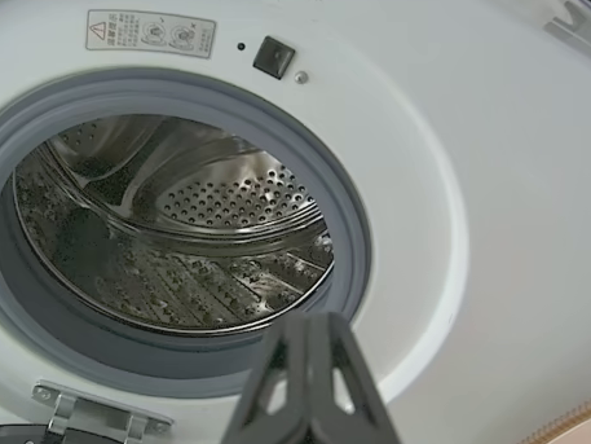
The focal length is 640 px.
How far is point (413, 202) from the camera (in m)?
0.495
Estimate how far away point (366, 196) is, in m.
0.493
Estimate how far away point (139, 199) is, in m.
0.927
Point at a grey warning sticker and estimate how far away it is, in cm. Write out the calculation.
Location: (145, 31)
Edge pixels: (85, 28), (213, 37)
Size in the image = sqrt((213 - 85)^2 + (37 - 28)^2) = 128 px
True size ≈ 8.2 cm
Depth = focal length * true size / size in the image = 640 * 8.2 / 128 = 41.0 cm
